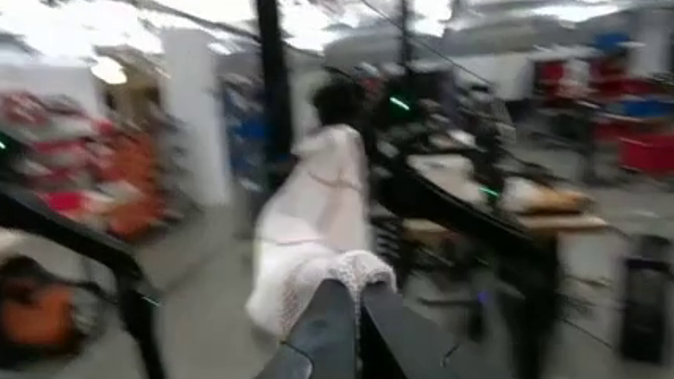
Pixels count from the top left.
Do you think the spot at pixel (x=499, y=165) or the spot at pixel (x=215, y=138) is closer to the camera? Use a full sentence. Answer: When the spot at pixel (x=499, y=165) and the spot at pixel (x=215, y=138) are compared by distance to the camera, the closer is the spot at pixel (x=499, y=165).
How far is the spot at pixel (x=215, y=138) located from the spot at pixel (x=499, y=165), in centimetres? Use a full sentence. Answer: The Euclidean distance from the spot at pixel (x=215, y=138) to the spot at pixel (x=499, y=165) measures 375 centimeters.
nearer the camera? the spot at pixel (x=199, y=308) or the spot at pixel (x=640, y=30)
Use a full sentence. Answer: Between the spot at pixel (x=640, y=30) and the spot at pixel (x=199, y=308), the nearer to the camera turns out to be the spot at pixel (x=199, y=308).
